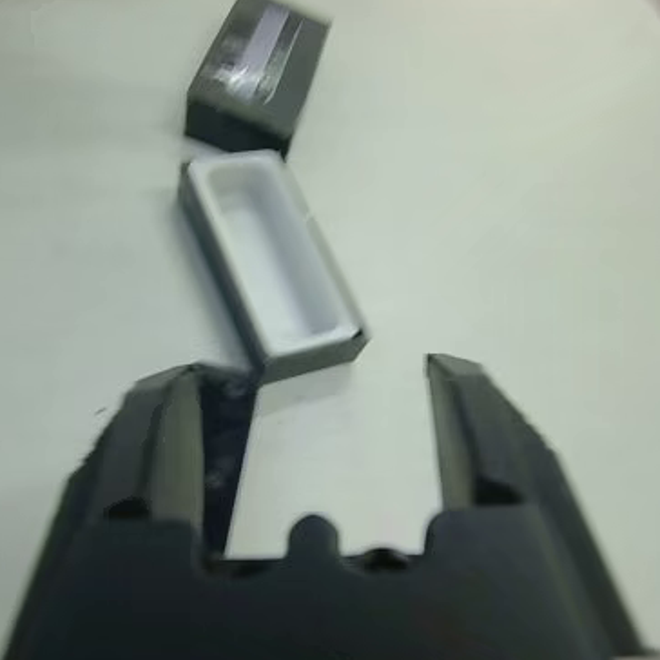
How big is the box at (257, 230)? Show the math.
Actual span ≈ 10.7 cm
Edge pixels: (224, 155), (319, 369)
Span in the image = √((319 - 224)² + (369 - 155)²) = 234 px
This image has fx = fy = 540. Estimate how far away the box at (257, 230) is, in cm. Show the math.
Depth = focal length × actual span / span in the image = 540 × 10.7 / 234 = 24.7 cm
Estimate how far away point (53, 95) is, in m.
0.26
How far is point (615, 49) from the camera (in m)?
0.47
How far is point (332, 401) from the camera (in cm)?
23.4
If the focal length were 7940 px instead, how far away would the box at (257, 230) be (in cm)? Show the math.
Depth = focal length × actual span / span in the image = 7940 × 10.7 / 234 = 363.1 cm
